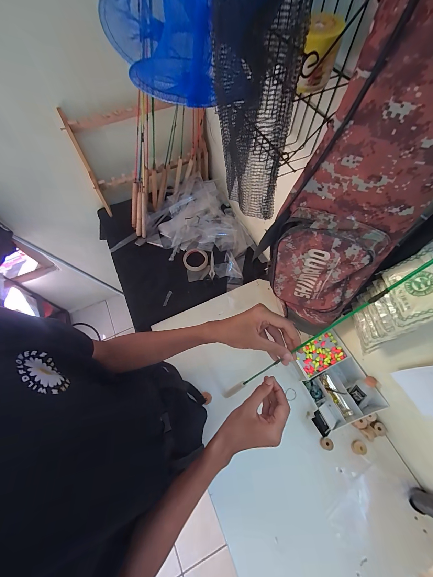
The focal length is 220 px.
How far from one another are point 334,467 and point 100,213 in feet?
3.940

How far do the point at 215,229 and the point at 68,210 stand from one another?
62.1 centimetres

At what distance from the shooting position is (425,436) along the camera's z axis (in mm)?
487

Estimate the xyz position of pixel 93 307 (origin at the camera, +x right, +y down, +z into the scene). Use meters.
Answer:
(-0.826, 0.130, 1.492)

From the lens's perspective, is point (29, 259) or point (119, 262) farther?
point (29, 259)

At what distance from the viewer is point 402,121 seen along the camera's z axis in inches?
8.57

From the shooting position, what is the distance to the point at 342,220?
31.9 centimetres

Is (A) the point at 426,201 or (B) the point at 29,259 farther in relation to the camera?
(B) the point at 29,259

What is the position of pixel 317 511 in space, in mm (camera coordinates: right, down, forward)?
(249, 548, 547)

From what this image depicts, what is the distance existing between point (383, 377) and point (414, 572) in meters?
0.419

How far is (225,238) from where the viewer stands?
88.8cm

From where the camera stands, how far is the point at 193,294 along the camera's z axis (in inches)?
31.46

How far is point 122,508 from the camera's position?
30.4 centimetres

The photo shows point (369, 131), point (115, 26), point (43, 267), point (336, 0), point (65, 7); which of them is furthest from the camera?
point (43, 267)

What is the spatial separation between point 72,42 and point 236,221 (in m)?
0.633

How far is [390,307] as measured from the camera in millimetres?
368

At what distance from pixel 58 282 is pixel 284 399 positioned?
145.1 cm

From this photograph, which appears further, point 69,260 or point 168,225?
point 69,260

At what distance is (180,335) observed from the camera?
1.276 feet

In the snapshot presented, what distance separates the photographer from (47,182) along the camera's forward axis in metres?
0.815

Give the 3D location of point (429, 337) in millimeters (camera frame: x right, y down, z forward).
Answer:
(375, 86, 392)

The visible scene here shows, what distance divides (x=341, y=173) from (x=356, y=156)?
0.025 m

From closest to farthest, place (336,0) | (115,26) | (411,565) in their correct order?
(336,0) → (115,26) → (411,565)
